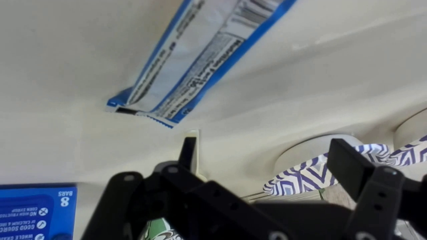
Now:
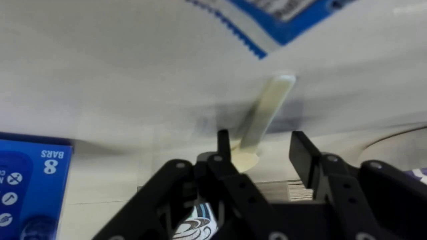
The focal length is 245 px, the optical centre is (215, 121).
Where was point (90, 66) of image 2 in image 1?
[92, 140]
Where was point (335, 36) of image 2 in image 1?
[204, 113]
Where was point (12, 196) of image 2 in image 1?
[42, 223]
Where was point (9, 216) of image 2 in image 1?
[42, 235]
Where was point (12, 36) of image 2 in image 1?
[58, 133]
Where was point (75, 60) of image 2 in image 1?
[85, 138]
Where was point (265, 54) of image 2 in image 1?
[172, 126]
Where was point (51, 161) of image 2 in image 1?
[65, 198]
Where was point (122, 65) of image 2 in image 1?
[109, 137]
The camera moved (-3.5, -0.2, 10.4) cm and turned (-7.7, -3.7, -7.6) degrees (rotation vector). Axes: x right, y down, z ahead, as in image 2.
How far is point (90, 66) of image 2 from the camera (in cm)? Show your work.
Same point in image 1: (92, 140)
Lens distortion: small
With the camera's turn undone = (92, 140) rotated by (7.7, 3.7, 7.6) degrees = (112, 92)
Parallax in y = 92 − 66 = 26 px
Pixels from centre = 92 − 121 = -29 px
Depth = (focal length × move down − pixels from centre × move ahead) / parallax = (245 × (-0.2) − (-29) × 10.4) / 26 = (-49 − (-301.6)) / 26 = 252.6 / 26 = 9.7 cm
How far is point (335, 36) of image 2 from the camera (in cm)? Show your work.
Same point in image 1: (204, 113)
Lens distortion: small
With the camera's turn undone = (204, 113) rotated by (7.7, 3.7, 7.6) degrees = (223, 79)
Parallax in x = 223 − 335 = -112 px
Pixels from centre = 223 − 215 = 8 px
Depth = (focal length × move right − pixels from centre × move ahead) / parallax = (245 × (-3.5) − 8 × 10.4) / (-112) = (-857.5 − 83.2) / (-112) = -940.7 / (-112) = 8.4 cm
